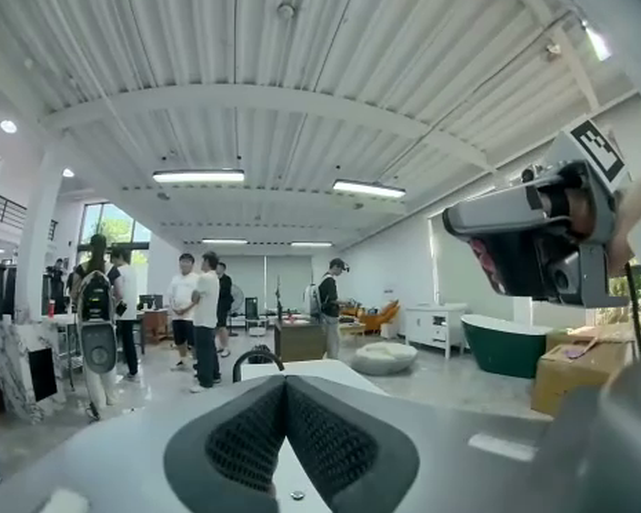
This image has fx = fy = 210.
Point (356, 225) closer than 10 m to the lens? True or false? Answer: True.
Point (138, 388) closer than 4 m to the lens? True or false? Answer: True.
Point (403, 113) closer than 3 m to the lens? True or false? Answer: True.
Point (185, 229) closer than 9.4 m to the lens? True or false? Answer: True.
